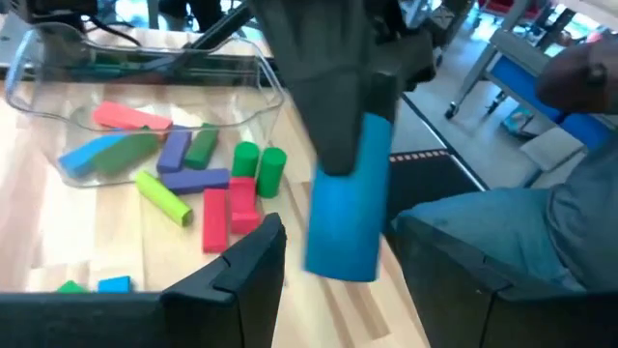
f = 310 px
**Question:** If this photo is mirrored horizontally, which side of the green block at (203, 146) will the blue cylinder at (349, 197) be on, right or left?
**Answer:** left

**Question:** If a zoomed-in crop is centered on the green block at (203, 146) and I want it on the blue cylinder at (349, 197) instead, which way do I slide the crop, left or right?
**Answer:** right

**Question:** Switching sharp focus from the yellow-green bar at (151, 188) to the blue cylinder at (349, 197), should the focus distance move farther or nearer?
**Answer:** nearer

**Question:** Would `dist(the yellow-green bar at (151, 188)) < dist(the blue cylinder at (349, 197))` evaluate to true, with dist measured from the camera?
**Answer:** no

